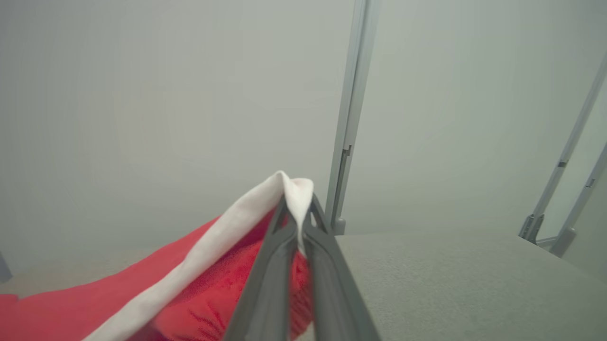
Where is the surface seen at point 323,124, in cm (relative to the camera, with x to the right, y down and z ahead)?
(5.6, -16.0, 67.1)

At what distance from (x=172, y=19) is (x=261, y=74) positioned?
219 millimetres

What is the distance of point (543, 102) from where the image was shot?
2.680 feet

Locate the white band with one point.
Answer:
[296, 192]

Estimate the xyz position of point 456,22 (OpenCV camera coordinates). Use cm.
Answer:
(43.8, -45.4, 64.6)

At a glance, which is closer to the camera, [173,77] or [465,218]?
[173,77]

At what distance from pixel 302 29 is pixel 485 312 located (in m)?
0.674

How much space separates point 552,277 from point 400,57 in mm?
628

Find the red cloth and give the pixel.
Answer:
[213,293]

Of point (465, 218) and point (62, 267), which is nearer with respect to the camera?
point (62, 267)

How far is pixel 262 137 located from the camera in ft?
2.102

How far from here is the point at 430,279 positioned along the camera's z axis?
388mm

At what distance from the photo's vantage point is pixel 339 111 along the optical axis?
669 mm

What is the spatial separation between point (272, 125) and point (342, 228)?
1.445ft

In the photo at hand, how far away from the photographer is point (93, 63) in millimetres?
486

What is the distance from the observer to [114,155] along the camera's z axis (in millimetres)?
563

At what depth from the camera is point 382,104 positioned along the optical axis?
69.9cm

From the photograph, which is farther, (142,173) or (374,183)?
(374,183)

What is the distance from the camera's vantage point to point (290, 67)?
1.944ft
